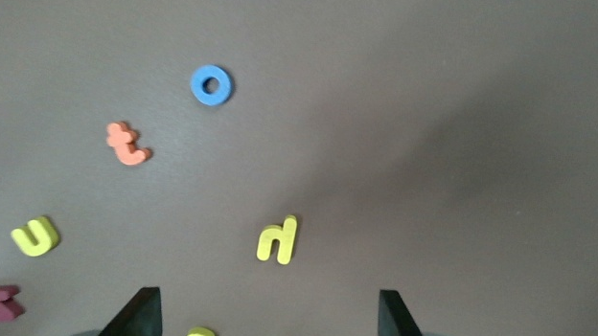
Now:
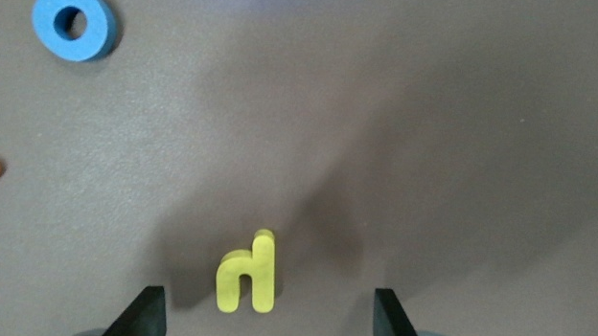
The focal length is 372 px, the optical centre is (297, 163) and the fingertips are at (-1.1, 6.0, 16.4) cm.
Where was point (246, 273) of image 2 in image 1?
[277, 238]
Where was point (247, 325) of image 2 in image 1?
[272, 271]
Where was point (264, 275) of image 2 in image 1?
[287, 241]
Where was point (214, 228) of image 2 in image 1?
[264, 209]
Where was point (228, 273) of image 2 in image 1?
[266, 237]
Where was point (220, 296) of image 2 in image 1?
[259, 250]
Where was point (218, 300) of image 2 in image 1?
[258, 252]
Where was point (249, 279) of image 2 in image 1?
[278, 242]
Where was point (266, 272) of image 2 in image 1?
[289, 240]
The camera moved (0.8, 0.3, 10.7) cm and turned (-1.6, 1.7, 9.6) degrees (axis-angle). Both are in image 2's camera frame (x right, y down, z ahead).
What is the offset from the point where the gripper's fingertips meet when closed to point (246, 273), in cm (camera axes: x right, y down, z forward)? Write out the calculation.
Match in image 1: (277, 238)
Lens distortion: small
With the camera's turn undone = (277, 238) rotated by (1.6, -1.7, -9.6) degrees = (278, 231)
Disparity in y = 231 - 273 = -42 px
Pixels from centre = 231 - 163 = 68 px
Depth = (focal length * move down - pixels from centre * move ahead) / disparity = (372 * 0.3 - 68 * 10.7) / (-42) = (111.6 - 727.6) / (-42) = -616 / (-42) = 14.7 cm
Right of the camera = (x - centre x) * depth / focal length = (246 - 297) * 14.7 / 372 = -2.0 cm
Down from the camera = (y - centre y) * depth / focal length = (273 - 163) * 14.7 / 372 = 4.3 cm
Offset = (right, down, depth) - fingertips = (-2.0, 4.3, 14.7) - (-1.1, 6.0, 16.4) = (-0.9, -1.7, -1.7) cm
Is that point where the fingertips would close? maybe
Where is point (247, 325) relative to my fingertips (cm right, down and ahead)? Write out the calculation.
Match in image 1: (272, 271)
Lens distortion: small
With the camera's turn undone = (272, 271) rotated by (1.6, -1.7, -9.6) degrees = (279, 264)
Disparity in y = 264 - 325 = -61 px
Pixels from centre = 264 - 163 = 101 px
Depth = (focal length * move down - pixels from centre * move ahead) / disparity = (372 * 0.3 - 101 * 10.7) / (-61) = (111.6 - 1080.7) / (-61) = -969.1 / (-61) = 15.9 cm
Right of the camera = (x - centre x) * depth / focal length = (247 - 297) * 15.9 / 372 = -2.1 cm
Down from the camera = (y - centre y) * depth / focal length = (325 - 163) * 15.9 / 372 = 6.9 cm
Offset = (right, down, depth) - fingertips = (-2.1, 6.9, 15.9) - (-1.1, 6.0, 16.4) = (-1.0, 0.9, -0.5) cm
Is that point where the fingertips would close? yes
